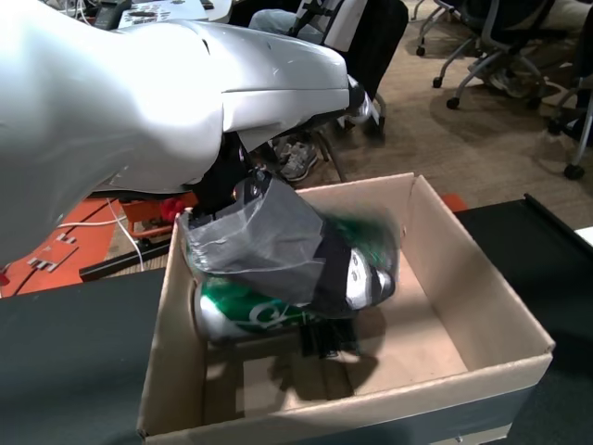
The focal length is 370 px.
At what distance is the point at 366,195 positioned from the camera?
1.173 feet
